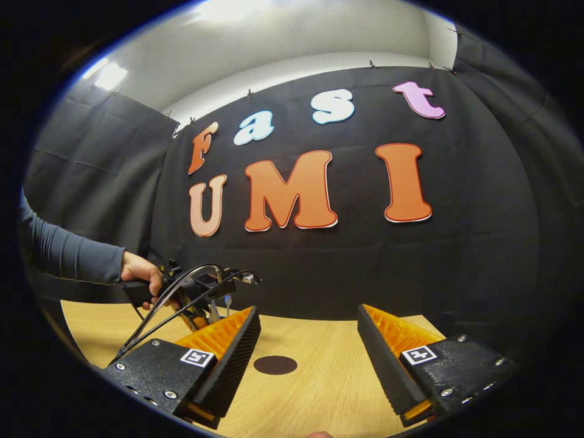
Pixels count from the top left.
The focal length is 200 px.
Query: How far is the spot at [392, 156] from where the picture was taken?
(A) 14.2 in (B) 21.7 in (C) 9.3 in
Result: (B) 21.7 in
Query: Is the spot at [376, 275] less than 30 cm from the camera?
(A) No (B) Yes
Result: (A) No
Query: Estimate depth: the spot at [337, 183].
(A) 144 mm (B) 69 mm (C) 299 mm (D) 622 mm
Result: (D) 622 mm
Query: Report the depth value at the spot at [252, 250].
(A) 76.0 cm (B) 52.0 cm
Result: (A) 76.0 cm
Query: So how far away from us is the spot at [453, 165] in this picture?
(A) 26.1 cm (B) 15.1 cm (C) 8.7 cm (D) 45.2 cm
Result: (D) 45.2 cm
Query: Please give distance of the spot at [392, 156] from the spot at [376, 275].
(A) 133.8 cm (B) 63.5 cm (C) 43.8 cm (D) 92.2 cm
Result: (C) 43.8 cm
